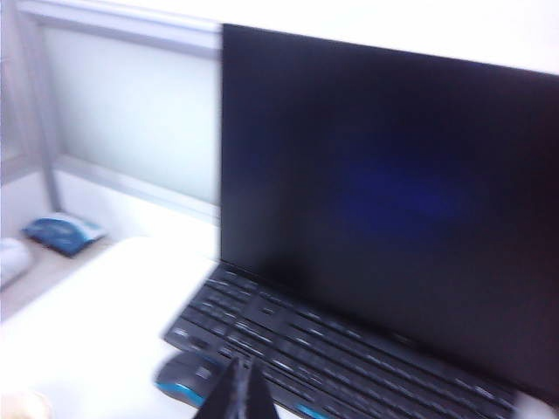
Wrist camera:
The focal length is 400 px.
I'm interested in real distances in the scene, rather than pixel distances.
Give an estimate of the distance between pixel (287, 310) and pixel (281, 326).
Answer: About 2.5 centimetres.
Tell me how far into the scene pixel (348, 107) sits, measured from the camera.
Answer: About 37.0 centimetres.
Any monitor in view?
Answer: Yes.
